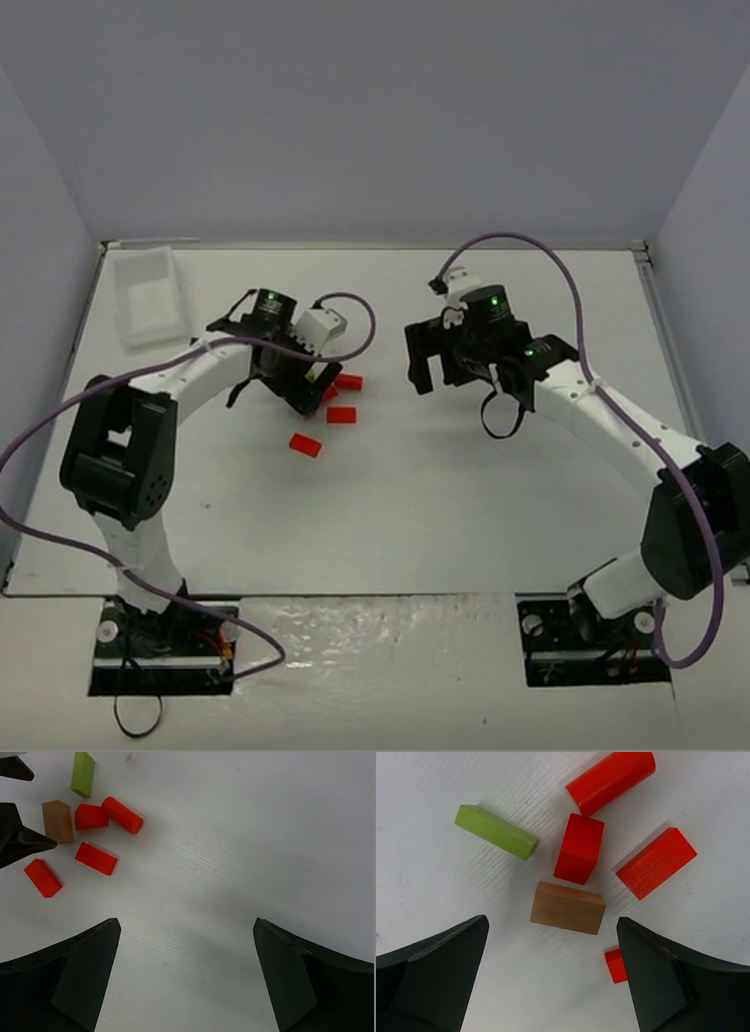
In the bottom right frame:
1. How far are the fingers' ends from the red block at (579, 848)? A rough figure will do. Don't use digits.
five centimetres
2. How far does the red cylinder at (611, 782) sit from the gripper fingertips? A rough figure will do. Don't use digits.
nine centimetres
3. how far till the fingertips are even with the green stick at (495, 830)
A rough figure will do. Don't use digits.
four centimetres
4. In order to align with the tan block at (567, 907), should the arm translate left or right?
right
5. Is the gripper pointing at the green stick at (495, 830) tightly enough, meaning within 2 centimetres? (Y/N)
N
